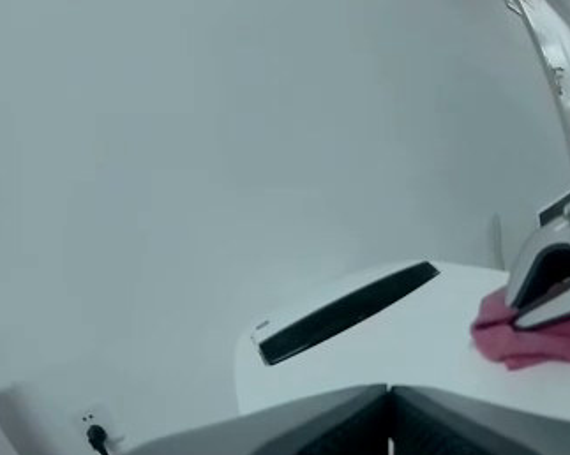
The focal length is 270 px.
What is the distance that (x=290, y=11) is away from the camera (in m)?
0.654

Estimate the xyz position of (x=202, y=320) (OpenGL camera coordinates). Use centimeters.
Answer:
(-16.6, -17.3, -51.8)

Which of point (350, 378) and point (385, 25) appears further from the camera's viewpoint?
point (385, 25)

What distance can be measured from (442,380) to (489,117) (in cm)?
113.4

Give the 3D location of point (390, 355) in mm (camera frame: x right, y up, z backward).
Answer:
(101, -131, -236)

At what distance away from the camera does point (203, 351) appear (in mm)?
509

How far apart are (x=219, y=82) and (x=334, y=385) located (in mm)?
620

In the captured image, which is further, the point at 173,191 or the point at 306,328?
the point at 173,191

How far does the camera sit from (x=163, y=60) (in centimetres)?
56.1

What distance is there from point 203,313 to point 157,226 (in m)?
0.182

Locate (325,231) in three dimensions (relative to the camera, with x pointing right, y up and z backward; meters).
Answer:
(0.089, -0.009, -0.601)

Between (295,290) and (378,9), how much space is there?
0.934 metres

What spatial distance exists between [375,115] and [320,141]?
0.195 m

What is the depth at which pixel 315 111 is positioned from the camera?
2.076 feet

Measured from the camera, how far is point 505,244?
784 mm

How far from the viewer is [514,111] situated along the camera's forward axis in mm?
919

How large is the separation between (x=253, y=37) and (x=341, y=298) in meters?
0.644

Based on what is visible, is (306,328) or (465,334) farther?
(306,328)

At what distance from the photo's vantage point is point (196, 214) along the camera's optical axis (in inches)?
21.35

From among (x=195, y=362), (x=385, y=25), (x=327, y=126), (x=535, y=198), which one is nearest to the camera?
(x=195, y=362)

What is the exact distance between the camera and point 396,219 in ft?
2.151

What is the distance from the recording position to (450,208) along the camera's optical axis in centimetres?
71.7

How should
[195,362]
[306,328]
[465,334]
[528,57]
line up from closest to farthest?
[465,334] < [306,328] < [195,362] < [528,57]
